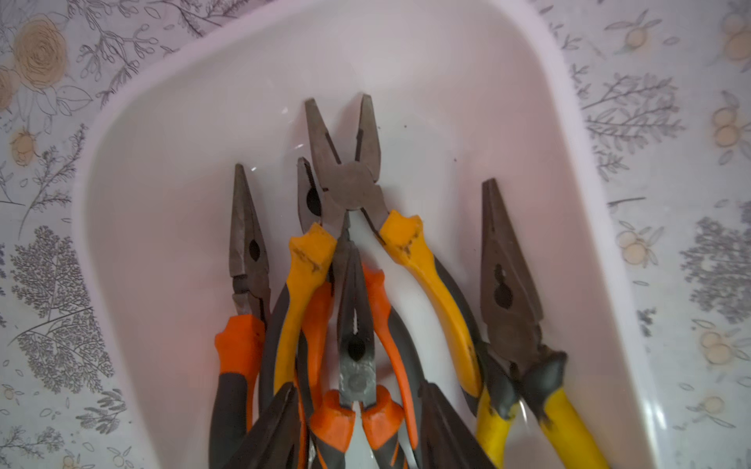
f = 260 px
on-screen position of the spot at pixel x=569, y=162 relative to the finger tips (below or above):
Above.
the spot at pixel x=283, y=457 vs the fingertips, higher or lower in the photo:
Lower.
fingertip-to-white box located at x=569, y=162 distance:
4 in.
